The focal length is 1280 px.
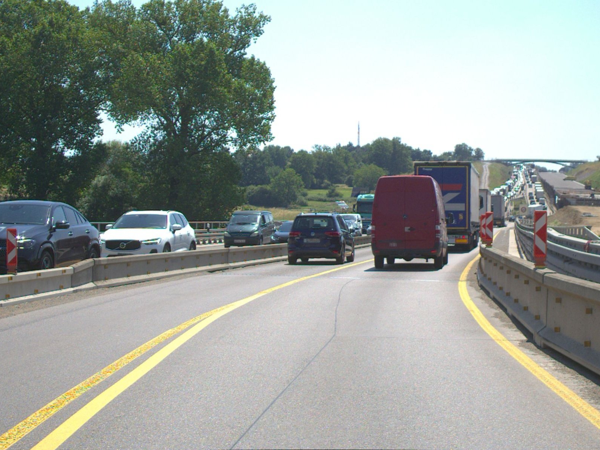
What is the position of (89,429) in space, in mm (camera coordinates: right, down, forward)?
(-1443, 1391, 8826)

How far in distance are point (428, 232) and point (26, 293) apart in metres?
17.2

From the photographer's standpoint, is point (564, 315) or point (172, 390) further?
point (564, 315)

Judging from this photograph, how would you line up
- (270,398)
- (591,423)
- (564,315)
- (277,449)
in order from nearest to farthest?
(277,449)
(591,423)
(270,398)
(564,315)

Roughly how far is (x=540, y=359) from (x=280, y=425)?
505cm

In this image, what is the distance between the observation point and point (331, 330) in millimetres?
16081

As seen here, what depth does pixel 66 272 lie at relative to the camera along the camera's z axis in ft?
70.8

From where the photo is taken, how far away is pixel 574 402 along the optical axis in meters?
10.3

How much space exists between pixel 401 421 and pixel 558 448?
1301mm

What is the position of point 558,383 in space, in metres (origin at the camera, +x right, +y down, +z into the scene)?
(2.30, 1.40, 11.41)

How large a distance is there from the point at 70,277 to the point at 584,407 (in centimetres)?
1334

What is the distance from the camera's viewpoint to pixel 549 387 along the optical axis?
11091 mm

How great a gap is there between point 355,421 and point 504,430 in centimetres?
104

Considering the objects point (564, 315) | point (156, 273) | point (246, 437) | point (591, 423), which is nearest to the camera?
point (246, 437)

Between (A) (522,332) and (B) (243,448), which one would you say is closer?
(B) (243,448)

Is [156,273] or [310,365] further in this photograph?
[156,273]

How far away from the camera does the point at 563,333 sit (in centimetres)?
1325

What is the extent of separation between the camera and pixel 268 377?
11608mm

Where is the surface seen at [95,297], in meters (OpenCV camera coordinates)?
(-3.45, 1.22, 21.77)

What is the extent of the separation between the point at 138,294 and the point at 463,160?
3632cm

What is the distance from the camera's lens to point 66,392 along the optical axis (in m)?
10.5

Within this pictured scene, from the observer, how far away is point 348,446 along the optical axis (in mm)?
8235

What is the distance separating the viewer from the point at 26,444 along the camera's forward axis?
824 cm
